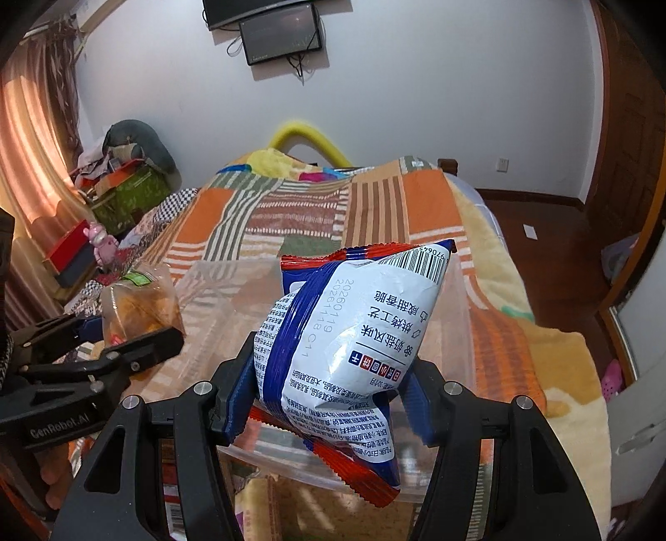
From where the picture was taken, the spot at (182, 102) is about 113.6 cm away.
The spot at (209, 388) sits 7.3 cm from the camera.
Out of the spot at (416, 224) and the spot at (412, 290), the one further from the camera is the spot at (416, 224).
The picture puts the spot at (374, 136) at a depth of 128.0 cm.
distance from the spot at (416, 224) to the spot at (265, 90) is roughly 125.4 cm
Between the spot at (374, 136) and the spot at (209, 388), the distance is 149.6 cm.
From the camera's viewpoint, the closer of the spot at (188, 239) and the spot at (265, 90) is the spot at (188, 239).
